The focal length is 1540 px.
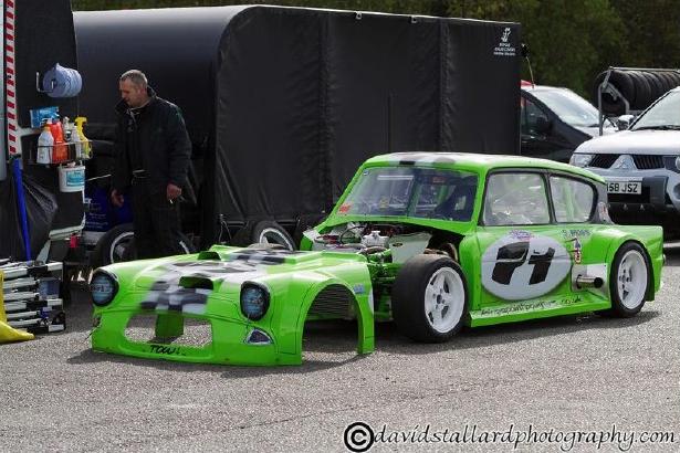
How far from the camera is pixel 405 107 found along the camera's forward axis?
15.9 metres

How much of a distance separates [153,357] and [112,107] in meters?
5.35

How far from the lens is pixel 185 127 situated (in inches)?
511

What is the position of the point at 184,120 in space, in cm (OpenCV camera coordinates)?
(-138, -93, 1359)

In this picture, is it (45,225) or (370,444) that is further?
(45,225)

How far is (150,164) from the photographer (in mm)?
12836

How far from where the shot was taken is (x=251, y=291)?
9.66 m

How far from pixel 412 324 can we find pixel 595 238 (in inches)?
88.4

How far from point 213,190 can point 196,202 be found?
191 mm

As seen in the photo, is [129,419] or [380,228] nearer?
[129,419]

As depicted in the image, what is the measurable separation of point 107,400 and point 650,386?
321 centimetres

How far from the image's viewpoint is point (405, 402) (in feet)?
28.3

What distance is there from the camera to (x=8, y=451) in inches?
293

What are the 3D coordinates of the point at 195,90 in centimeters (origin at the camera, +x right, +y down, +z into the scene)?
(-131, -123, 1388)

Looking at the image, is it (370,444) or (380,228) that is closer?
(370,444)

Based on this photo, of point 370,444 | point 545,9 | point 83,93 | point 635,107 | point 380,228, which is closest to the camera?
point 370,444

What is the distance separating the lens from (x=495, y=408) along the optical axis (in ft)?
27.8

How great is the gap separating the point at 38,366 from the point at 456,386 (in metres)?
2.75

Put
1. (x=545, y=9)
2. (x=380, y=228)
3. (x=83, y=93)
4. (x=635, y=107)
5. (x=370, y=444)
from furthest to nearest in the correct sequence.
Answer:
(x=545, y=9) → (x=635, y=107) → (x=83, y=93) → (x=380, y=228) → (x=370, y=444)

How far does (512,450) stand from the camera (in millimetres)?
7500

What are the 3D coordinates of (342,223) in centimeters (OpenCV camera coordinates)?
(2, -2, 1188)

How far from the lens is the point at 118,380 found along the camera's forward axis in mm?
9305

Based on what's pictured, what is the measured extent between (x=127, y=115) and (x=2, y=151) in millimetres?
1591
